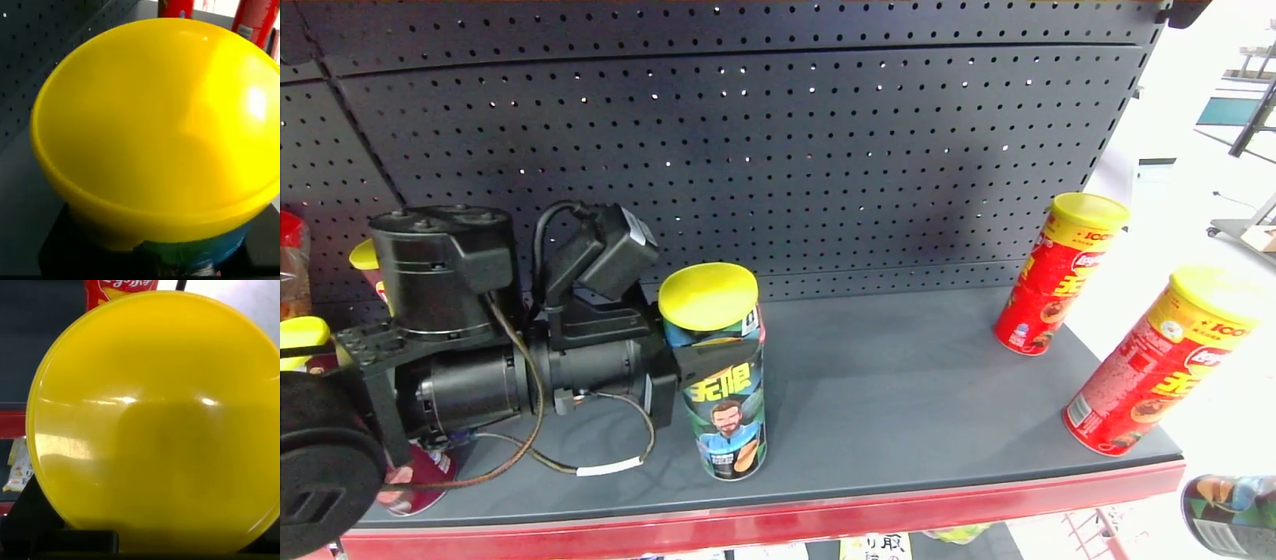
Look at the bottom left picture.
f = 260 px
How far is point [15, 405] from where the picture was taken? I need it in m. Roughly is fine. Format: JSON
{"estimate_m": 0.30}
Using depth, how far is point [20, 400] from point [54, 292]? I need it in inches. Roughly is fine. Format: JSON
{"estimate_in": 10}
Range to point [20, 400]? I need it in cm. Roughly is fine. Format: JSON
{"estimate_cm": 31}
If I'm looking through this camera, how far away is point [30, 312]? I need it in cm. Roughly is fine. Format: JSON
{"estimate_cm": 41}
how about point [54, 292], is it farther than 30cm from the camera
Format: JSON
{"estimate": true}
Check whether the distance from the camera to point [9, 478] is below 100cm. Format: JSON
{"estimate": true}
